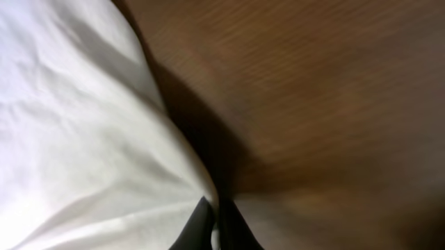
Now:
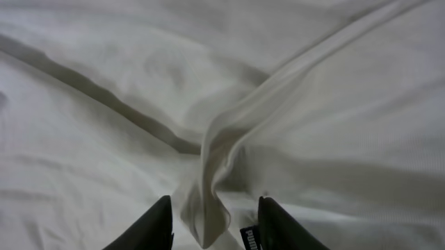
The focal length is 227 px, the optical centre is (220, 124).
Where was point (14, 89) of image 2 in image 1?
out of view
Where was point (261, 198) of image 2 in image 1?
on the gripper
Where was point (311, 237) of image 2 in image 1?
on the gripper
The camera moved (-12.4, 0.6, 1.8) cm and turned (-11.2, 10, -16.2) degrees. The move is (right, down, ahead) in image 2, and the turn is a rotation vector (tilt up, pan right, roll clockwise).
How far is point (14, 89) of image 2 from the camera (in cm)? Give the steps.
Same point in image 1: out of view, so can't triangulate
Depth by eye ≈ 14.5 cm
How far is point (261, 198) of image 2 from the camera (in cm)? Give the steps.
Same point in image 1: it moves with the camera, so can't triangulate
Depth by eye ≈ 9.2 cm
